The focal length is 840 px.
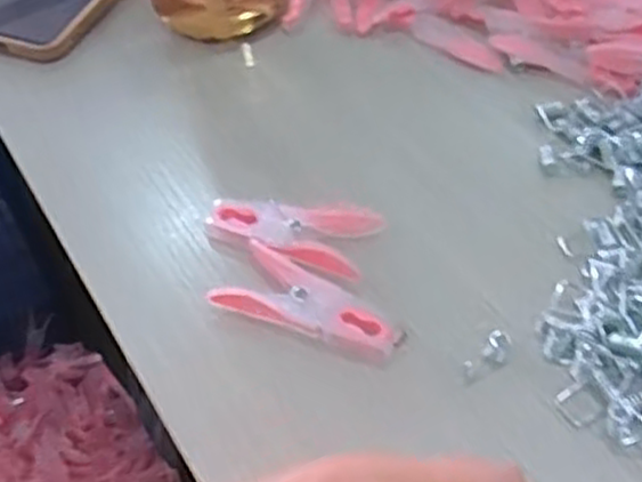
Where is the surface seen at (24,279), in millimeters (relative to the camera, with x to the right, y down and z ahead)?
(-440, 57, 1231)

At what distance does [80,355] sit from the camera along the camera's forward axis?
111.4 cm

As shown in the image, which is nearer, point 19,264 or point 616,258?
point 616,258

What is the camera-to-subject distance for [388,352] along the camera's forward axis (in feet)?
1.106

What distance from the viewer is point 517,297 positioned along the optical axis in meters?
0.351

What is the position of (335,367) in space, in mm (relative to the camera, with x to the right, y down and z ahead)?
(6, 51, 343)

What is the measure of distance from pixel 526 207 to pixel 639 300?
0.237 ft

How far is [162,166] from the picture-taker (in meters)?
0.470

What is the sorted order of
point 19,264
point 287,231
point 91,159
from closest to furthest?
point 287,231 → point 91,159 → point 19,264

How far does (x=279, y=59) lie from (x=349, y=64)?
0.041 m

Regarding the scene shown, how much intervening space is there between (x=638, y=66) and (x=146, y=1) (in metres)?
0.289

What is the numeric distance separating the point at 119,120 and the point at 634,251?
0.289m

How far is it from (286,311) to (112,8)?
26.7 centimetres

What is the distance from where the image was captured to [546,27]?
44.3 centimetres

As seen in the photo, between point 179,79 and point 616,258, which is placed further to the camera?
point 179,79

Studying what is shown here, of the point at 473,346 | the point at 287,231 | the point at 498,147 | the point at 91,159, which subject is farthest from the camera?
the point at 91,159

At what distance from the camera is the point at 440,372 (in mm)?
334

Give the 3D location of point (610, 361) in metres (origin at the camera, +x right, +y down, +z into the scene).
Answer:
(0.110, 0.046, 0.322)

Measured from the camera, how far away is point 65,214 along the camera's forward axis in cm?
45.7

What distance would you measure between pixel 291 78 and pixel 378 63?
4.9 cm

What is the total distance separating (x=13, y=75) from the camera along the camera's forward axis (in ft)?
1.593

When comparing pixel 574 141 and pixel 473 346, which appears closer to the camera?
pixel 473 346

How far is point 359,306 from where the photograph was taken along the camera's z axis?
1.140 feet
